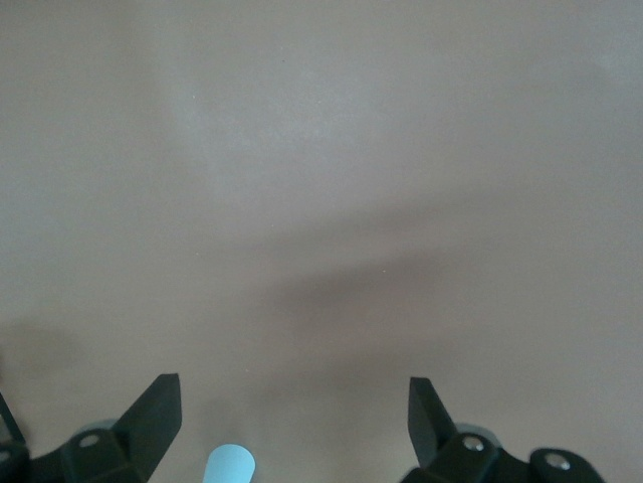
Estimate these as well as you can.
| lens-to-spot at [271, 310] distance | 0.571 m |
| the spot at [502, 357] depth estimate | 0.585 m |
| straight-line distance the spot at [502, 357] to the spot at [156, 34] | 0.664 m |
| depth to the spot at [464, 282] | 0.563 m |
